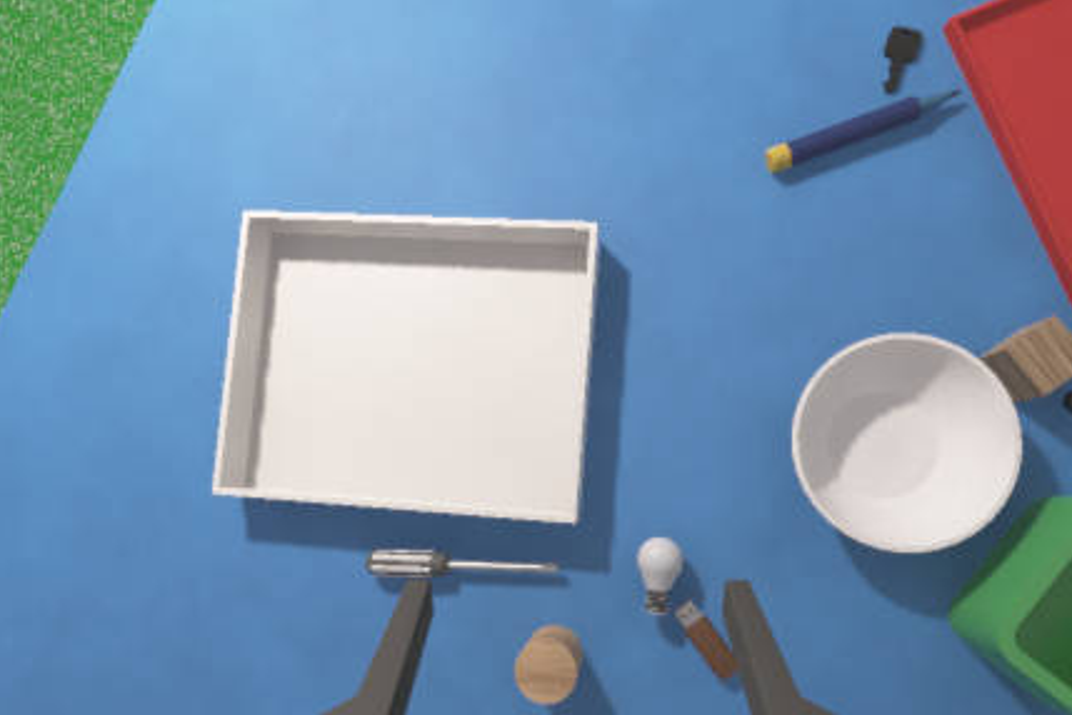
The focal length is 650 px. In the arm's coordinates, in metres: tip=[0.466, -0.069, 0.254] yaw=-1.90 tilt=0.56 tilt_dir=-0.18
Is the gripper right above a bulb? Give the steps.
Bulb: at (658, 571)
Where the gripper would land: (613, 530)
Gap right in the picture ~ 0.026 m
Gap up in the picture ~ -0.021 m
Picture right, in the arm's axes = (cos(yaw), sin(yaw)) = (cos(-1.90), sin(-1.90)) = (-0.323, -0.946)
Picture up, in the arm's axes = (-sin(yaw), cos(yaw)) = (0.946, -0.323)
Move = gap right * picture right + gap up * picture up = 0.026 * (-0.323, -0.946) + (-0.021) * (0.946, -0.323) = (-0.028, -0.018) m
Goal = tip + move = (0.466, -0.069) + (-0.028, -0.018) = (0.438, -0.087) m
Distance to move = sqrt((-0.028)**2 + (-0.018)**2) = 0.033 m
Lined up (within 0.02 m)? 0.033 >= 0.02, so no
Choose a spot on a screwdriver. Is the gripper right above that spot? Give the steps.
Screwdriver: at (438, 563)
Where the gripper would land: (613, 530)
Gap right in the picture ~ -0.103 m
Gap up in the picture ~ -0.020 m
Picture right, in the arm's axes = (cos(yaw), sin(yaw)) = (cos(-1.90), sin(-1.90)) = (-0.323, -0.946)
Picture up, in the arm's axes = (-sin(yaw), cos(yaw)) = (0.946, -0.323)
Move = gap right * picture right + gap up * picture up = -0.103 * (-0.323, -0.946) + (-0.020) * (0.946, -0.323) = (0.014, 0.104) m
Goal = tip + move = (0.466, -0.069) + (0.014, 0.104) = (0.480, 0.035) m
Distance to move = sqrt(0.014**2 + 0.104**2) = 0.105 m
Lined up (within 0.02 m)? 0.105 >= 0.02, so no
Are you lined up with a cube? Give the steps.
Cube: at (1035, 358)
Where the gripper would land: (613, 530)
Gap right in the picture ~ 0.226 m
Gap up in the picture ~ 0.095 m
Picture right, in the arm's axes = (cos(yaw), sin(yaw)) = (cos(-1.90), sin(-1.90)) = (-0.323, -0.946)
Picture up, in the arm's axes = (-sin(yaw), cos(yaw)) = (0.946, -0.323)
Move = gap right * picture right + gap up * picture up = 0.226 * (-0.323, -0.946) + 0.095 * (0.946, -0.323) = (0.017, -0.244) m
Goal = tip + move = (0.466, -0.069) + (0.017, -0.244) = (0.483, -0.313) m
Distance to move = sqrt(0.017**2 + (-0.244)**2) = 0.245 m
Lined up (within 0.02 m)? 0.245 >= 0.02, so no
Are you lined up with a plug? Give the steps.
Plug: at (705, 641)
Where the gripper would land: (613, 530)
Gap right in the picture ~ 0.054 m
Gap up in the picture ~ -0.062 m
Picture right, in the arm's axes = (cos(yaw), sin(yaw)) = (cos(-1.90), sin(-1.90)) = (-0.323, -0.946)
Picture up, in the arm's axes = (-sin(yaw), cos(yaw)) = (0.946, -0.323)
Move = gap right * picture right + gap up * picture up = 0.054 * (-0.323, -0.946) + (-0.062) * (0.946, -0.323) = (-0.076, -0.031) m
Goal = tip + move = (0.466, -0.069) + (-0.076, -0.031) = (0.390, -0.100) m
Distance to move = sqrt((-0.076)**2 + (-0.031)**2) = 0.082 m
Lined up (within 0.02 m)? 0.082 >= 0.02, so no
